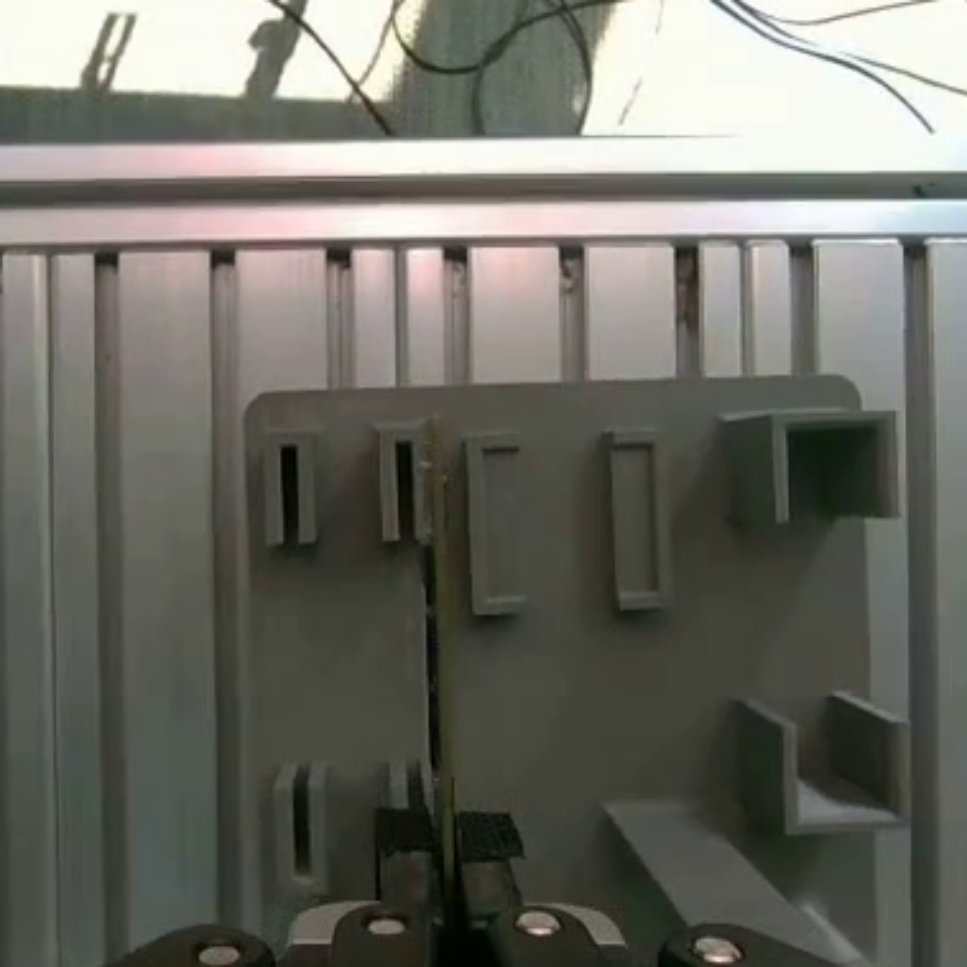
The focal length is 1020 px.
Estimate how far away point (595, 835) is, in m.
0.335
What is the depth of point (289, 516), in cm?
32.2
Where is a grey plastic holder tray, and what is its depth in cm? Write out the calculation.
Position in the image: (662, 547)
Edge pixels: (246, 655), (869, 667)
Apparent size = sqrt((869 - 246)^2 + (667 - 655)^2) = 623 px
True size ≈ 20.7 cm
Distance from the camera = focal length * true size / apparent size = 1020 * 20.7 / 623 = 33.9 cm
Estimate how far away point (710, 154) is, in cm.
34.3
